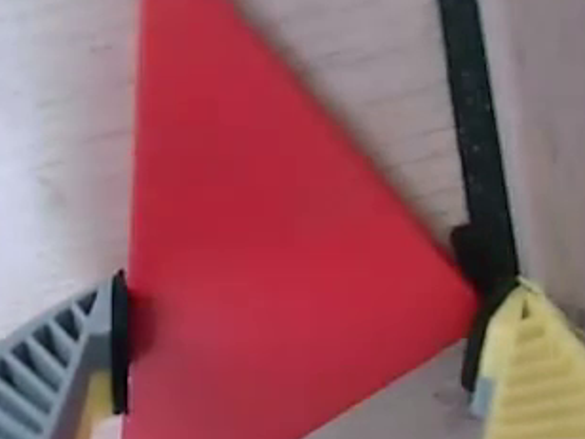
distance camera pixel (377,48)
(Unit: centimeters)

10.4cm

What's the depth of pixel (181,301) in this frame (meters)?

0.120m

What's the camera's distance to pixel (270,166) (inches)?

4.3in

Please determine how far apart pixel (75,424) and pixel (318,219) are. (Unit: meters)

0.040m

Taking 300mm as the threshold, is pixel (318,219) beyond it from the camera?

No

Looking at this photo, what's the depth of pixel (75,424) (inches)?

3.9in

